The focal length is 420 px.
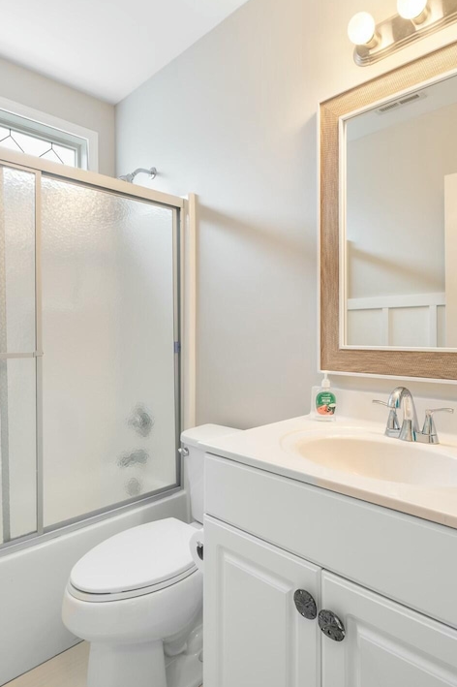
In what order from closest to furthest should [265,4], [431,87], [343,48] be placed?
[431,87]
[343,48]
[265,4]

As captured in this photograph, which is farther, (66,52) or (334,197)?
(66,52)

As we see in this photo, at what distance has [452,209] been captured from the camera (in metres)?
1.07

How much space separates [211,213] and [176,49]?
31.5 inches

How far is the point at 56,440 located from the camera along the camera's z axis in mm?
1649

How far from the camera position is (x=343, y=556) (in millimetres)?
744

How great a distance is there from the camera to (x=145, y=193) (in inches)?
73.4

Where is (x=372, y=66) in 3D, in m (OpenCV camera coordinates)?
(0.43, -0.83, 1.23)

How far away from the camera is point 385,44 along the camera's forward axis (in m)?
1.18

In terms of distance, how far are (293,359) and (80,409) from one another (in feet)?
2.91

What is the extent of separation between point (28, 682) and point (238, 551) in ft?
3.38

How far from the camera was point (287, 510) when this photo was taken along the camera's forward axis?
84 centimetres

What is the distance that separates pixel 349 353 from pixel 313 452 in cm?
37

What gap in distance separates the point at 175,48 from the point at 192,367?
4.79 feet

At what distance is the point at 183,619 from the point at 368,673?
683 mm

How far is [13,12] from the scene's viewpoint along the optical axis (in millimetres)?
1750

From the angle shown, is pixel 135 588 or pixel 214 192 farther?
pixel 214 192

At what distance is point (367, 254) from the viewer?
1251 mm

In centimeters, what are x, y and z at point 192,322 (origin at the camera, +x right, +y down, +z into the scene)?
(-16, -10, 193)

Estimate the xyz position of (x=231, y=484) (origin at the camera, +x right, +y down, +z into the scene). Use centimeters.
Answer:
(1, 33, 96)

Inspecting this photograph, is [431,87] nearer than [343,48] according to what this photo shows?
Yes

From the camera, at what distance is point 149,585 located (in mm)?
1185

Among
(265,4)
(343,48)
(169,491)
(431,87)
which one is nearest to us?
(431,87)
